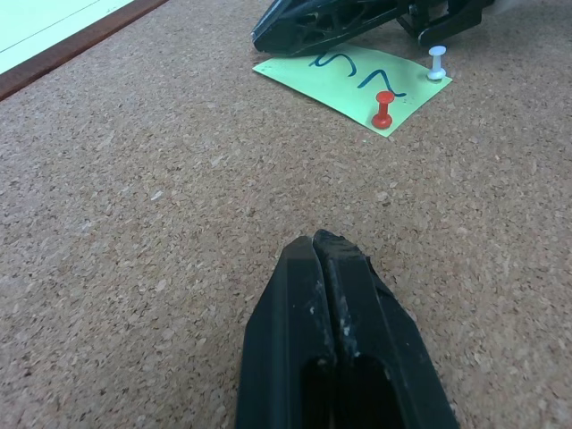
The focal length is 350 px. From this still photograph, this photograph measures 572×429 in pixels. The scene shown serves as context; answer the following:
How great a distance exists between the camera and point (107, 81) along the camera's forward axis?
0.172m

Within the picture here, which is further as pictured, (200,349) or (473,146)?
(473,146)

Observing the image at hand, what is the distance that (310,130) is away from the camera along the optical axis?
0.142m

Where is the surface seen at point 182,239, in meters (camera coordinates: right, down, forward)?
(-0.033, 0.007, 0.112)

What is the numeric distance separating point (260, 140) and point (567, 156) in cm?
11.4

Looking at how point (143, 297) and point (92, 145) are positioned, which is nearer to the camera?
point (143, 297)

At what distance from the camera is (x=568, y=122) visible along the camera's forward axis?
5.43 inches

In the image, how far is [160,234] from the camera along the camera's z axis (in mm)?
113

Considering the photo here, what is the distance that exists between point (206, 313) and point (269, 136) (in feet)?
0.247

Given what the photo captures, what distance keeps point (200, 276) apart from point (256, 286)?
17 millimetres

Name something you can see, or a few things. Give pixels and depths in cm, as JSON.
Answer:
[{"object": "white pushpin", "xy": [437, 61], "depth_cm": 15.2}, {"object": "red pushpin", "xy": [383, 107], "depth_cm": 13.3}, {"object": "green note", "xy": [344, 73], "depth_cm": 16.5}]

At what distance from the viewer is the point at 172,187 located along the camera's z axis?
0.126 m

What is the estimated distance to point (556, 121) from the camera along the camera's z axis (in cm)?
13.9

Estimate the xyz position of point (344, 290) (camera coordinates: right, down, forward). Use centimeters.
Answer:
(1.2, 1.4, 6.9)

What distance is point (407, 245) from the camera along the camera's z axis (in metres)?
0.106

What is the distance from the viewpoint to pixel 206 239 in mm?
111

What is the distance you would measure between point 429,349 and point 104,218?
0.108 m
